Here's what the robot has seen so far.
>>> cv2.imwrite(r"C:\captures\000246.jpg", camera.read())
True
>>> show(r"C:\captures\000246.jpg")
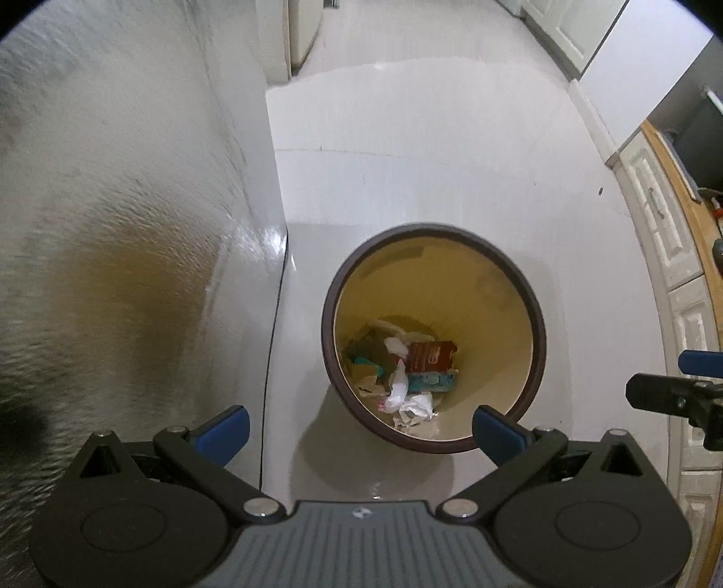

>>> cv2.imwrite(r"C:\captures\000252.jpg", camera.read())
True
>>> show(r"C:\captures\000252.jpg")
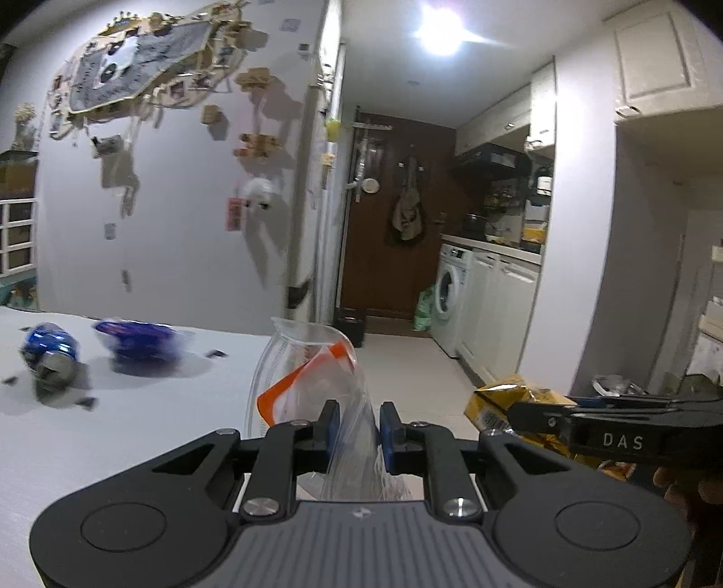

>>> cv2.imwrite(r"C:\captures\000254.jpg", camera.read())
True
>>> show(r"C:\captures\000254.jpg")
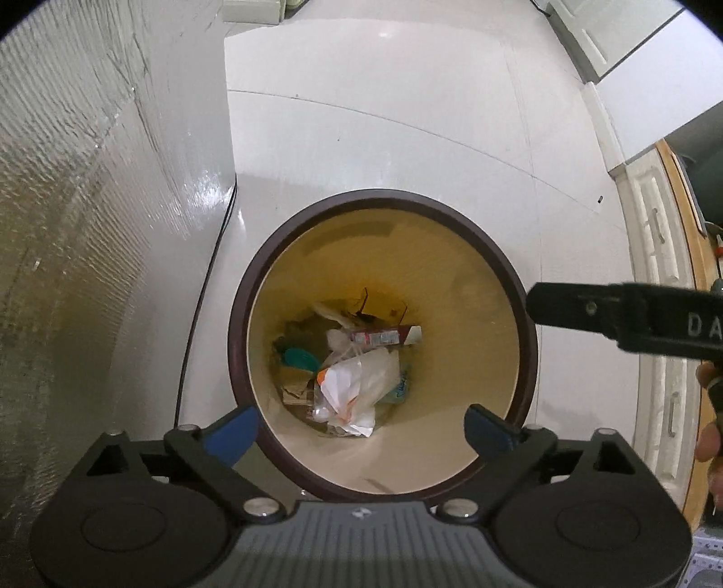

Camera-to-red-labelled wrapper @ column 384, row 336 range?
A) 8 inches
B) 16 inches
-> B
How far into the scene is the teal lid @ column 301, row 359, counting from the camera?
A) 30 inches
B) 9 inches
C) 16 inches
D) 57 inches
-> C
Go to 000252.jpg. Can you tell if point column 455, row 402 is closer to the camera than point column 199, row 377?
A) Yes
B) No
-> B
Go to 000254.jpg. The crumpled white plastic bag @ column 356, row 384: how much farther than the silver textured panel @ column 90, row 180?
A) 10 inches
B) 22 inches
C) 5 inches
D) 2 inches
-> A
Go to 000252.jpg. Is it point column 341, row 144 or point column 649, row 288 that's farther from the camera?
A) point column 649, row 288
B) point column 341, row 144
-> B
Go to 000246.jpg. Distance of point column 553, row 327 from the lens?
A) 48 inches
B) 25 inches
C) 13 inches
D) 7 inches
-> B
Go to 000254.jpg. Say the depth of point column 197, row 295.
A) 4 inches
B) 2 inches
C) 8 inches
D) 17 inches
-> D
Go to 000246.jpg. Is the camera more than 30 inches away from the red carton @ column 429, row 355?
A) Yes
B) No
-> B
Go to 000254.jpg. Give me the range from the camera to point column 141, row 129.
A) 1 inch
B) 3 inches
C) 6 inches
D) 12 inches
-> C
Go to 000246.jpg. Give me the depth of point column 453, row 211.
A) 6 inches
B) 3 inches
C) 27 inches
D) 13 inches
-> C
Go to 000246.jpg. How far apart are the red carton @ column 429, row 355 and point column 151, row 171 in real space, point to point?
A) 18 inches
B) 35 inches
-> A
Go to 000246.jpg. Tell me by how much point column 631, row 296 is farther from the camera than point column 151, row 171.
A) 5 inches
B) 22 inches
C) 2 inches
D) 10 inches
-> B
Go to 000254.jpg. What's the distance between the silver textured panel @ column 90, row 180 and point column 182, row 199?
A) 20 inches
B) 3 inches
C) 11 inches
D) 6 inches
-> D
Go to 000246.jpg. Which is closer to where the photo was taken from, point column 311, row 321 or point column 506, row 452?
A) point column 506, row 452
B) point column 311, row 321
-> A
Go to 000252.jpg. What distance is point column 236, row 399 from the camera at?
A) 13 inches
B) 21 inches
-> A
